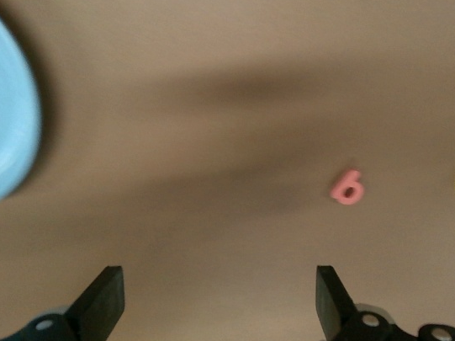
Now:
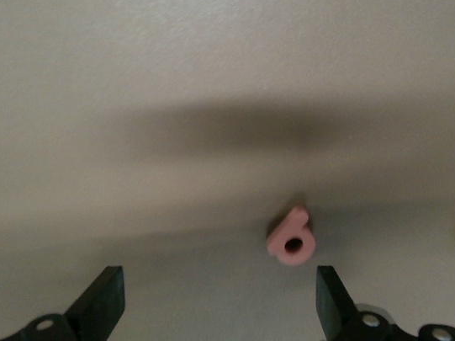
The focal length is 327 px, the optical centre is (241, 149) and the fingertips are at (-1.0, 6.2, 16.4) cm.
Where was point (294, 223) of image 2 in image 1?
[349, 178]
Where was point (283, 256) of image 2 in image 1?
[342, 199]
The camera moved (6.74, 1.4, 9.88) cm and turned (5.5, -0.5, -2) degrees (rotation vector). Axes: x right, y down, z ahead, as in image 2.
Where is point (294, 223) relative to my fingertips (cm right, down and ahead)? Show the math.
In image 1: (349, 178)
Lens distortion: small
With the camera's turn undone = (349, 178) rotated by (-5.5, 0.5, 2) degrees = (352, 214)
Disparity in x = 352 − 294 = 58 px
Pixels from centre = 352 − 241 = 111 px
Depth = (focal length × move right − pixels from centre × move ahead) ÷ disparity = (327 × 6.74 − 111 × 9.88) ÷ 58 = (2203.98 − 1096.68) ÷ 58 = 1107.3 ÷ 58 = 19.1 cm
Right of the camera = (x − centre x) × depth ÷ focal length = (294 − 241) × 19.1 ÷ 327 = 3.1 cm
Down from the camera = (y − centre y) × depth ÷ focal length = (223 − 149) × 19.1 ÷ 327 = 4.3 cm
From the fingertips = (right, down, depth) − fingertips = (3.1, 4.3, 19.1) − (-1.0, 6.2, 16.4) = (4.1, -1.9, 2.7) cm
Is that point where the fingertips would close? no
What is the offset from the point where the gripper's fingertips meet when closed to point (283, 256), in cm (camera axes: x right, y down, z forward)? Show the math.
In image 1: (342, 199)
Lens distortion: small
With the camera's turn undone = (342, 199) rotated by (-5.5, 0.5, 2) degrees = (345, 236)
Disparity in x = 345 − 283 = 62 px
Pixels from centre = 345 − 241 = 104 px
Depth = (focal length × move right − pixels from centre × move ahead) ÷ disparity = (327 × 6.74 − 104 × 9.88) ÷ 62 = (2203.98 − 1027.52) ÷ 62 = 1176.46 ÷ 62 = 19.0 cm
Right of the camera = (x − centre x) × depth ÷ focal length = (283 − 241) × 19.0 ÷ 327 = 2.4 cm
Down from the camera = (y − centre y) × depth ÷ focal length = (256 − 149) × 19.0 ÷ 327 = 6.2 cm
From the fingertips = (right, down, depth) − fingertips = (2.4, 6.2, 19.0) − (-1.0, 6.2, 16.4) = (3.4, 0.0, 2.6) cm
Is that point where the fingertips would close? no
